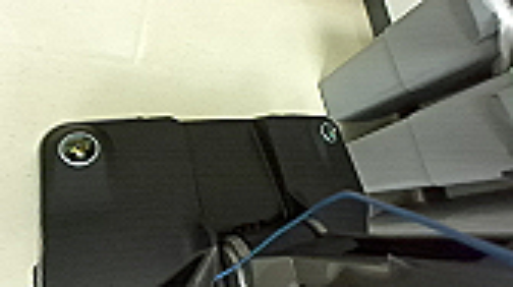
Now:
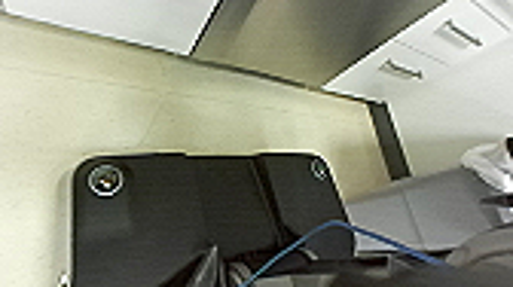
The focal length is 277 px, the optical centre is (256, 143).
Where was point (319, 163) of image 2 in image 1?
[328, 125]
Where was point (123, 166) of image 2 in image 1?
[100, 133]
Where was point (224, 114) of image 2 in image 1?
[225, 76]
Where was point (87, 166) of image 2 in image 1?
[57, 133]
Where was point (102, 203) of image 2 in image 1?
[75, 173]
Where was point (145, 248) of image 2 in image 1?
[128, 224]
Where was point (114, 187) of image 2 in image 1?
[89, 156]
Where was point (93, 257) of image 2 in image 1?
[67, 235]
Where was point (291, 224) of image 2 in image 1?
[297, 194]
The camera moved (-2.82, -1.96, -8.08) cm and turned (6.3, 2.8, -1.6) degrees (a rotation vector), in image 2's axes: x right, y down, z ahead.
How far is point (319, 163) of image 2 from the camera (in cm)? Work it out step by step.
In image 1: (328, 125)
Lens distortion: small
Without the rotation = (328, 125) rotated by (-6.3, -2.8, 1.6) degrees = (314, 157)
Disparity in y = 157 − 163 = -6 px, too small to triangulate
Depth by eye ≈ 79.6 cm
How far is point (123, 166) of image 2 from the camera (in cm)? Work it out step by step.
In image 1: (100, 133)
Lens distortion: small
Without the rotation = (100, 133) rotated by (-6.3, -2.8, 1.6) degrees = (81, 159)
Disparity in x = 81 − 123 = -42 px
Pixels from centre = 81 − 256 = -175 px
Depth = (focal length × move right − pixels from centre × move ahead) ÷ disparity = (277 × (-2.82) − (-175) × (-8.08)) ÷ (-42) = (-781.14 − 1414) ÷ (-42) = -2195.14 ÷ (-42) = 52.3 cm
